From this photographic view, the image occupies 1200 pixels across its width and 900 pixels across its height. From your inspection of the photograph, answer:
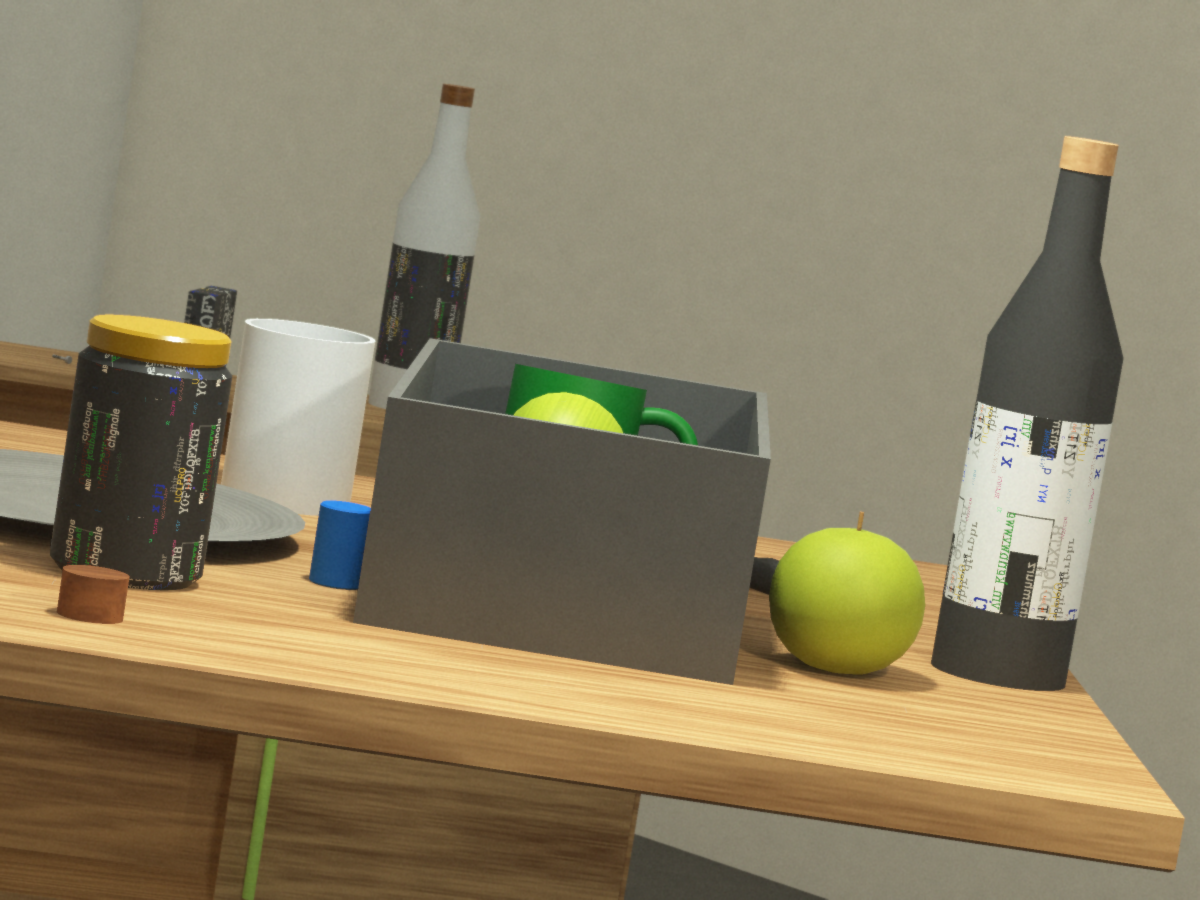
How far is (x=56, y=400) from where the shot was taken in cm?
390.8

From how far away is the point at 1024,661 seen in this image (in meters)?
2.303

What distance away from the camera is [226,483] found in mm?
2525

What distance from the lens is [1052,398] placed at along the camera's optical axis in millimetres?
2283

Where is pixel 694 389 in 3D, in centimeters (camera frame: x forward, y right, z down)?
(245.6, 5.5, -3.5)

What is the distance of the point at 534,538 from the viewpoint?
85.56 inches

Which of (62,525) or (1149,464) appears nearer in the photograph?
(62,525)

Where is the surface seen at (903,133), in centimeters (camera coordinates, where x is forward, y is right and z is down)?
(532.2, 38.5, -40.1)

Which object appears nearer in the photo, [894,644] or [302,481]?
[894,644]

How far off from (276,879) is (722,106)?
6.370ft

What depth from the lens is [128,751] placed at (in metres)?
3.963

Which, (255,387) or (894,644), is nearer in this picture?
(894,644)

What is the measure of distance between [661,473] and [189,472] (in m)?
0.245

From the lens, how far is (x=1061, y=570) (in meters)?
2.302

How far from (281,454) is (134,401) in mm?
346

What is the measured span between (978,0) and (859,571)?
3106mm

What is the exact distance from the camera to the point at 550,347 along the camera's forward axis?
18.654ft

